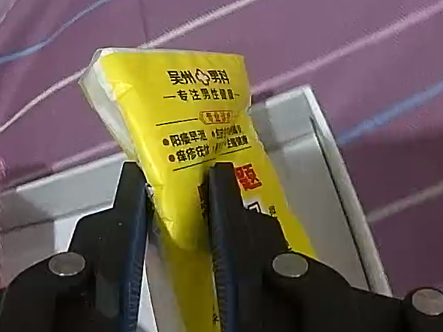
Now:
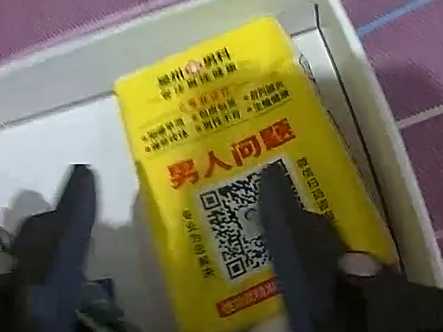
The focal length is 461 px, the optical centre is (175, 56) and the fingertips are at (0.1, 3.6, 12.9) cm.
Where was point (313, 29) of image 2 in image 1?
[307, 137]
